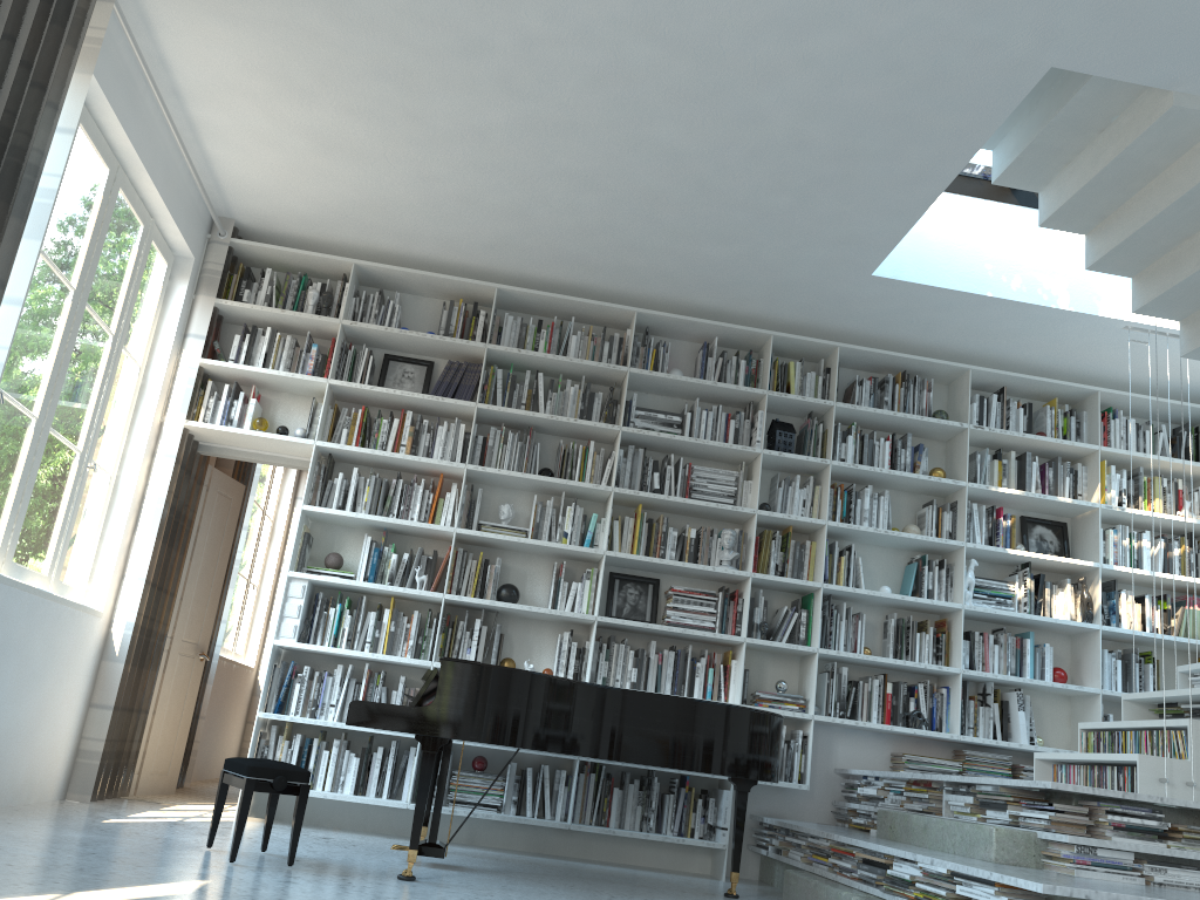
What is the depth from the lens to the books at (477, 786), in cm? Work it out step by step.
Edge pixels: (449, 785), (505, 784)
Actual span across the view ≈ 29.9 cm
Span in the image = √((505 − 449)² + (785 − 784)²) = 56 px
Focal length ≈ 1040 px
Distance from the camera = focal length × actual span ÷ span in the image = 1040 × 29.9 ÷ 56 = 555.3 cm
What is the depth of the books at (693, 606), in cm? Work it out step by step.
Edge pixels: (666, 606), (713, 608)
Actual span across the view ≈ 27.3 cm
Span in the image = √((713 − 666)² + (608 − 606)²) = 47 px
Distance from the camera = focal length × actual span ÷ span in the image = 1040 × 27.3 ÷ 47 = 604.1 cm
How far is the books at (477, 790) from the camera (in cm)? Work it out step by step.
Edge pixels: (450, 789), (504, 789)
Actual span across the view ≈ 29.2 cm
Span in the image = 504 − 450 = 54 px
Distance from the camera = focal length × actual span ÷ span in the image = 1040 × 29.2 ÷ 54 = 562.4 cm
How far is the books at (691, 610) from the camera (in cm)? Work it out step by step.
Edge pixels: (666, 606), (715, 612)
Actual span across the view ≈ 28.8 cm
Span in the image = √((715 − 666)² + (612 − 606)²) = 49 px
Distance from the camera = focal length × actual span ÷ span in the image = 1040 × 28.8 ÷ 49 = 611.3 cm
